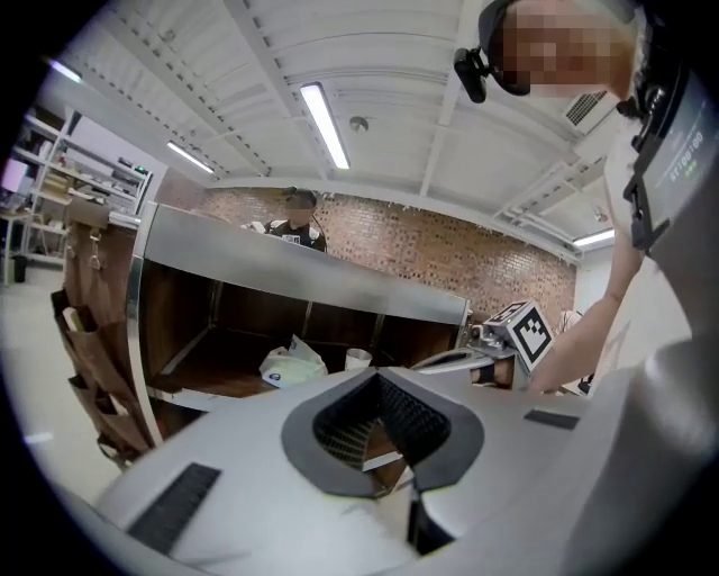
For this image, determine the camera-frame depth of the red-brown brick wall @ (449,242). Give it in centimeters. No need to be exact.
About 227 cm
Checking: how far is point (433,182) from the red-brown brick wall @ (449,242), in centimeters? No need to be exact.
About 91 cm
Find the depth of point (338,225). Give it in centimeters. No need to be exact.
About 249 cm
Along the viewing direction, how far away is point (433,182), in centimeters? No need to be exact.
About 217 cm
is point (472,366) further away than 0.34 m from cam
No
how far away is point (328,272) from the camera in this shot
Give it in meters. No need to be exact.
About 0.26 m
